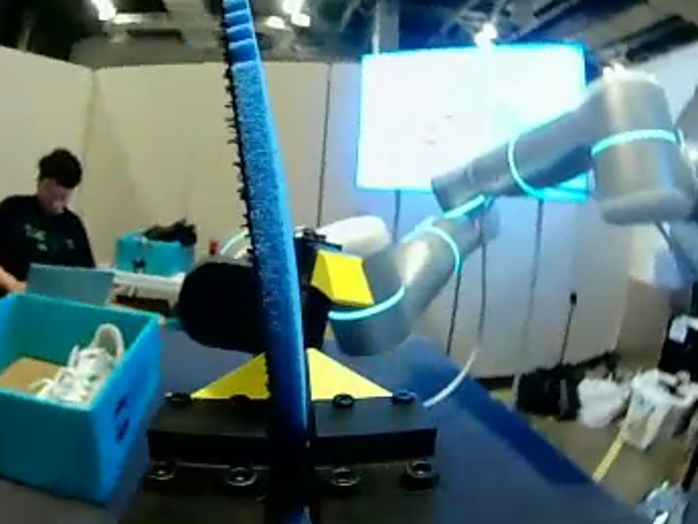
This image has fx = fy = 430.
pixel 634,9 depth from viewpoint:
3.9m
depth reading for pixel 298,154:
2.3m
pixel 468,19 depth:
4.9m
pixel 23,33 distance from lens:
3.9m
pixel 63,29 z-depth:
4.6m
farther of pixel 397,355 and pixel 557,344:
Pixel 557,344
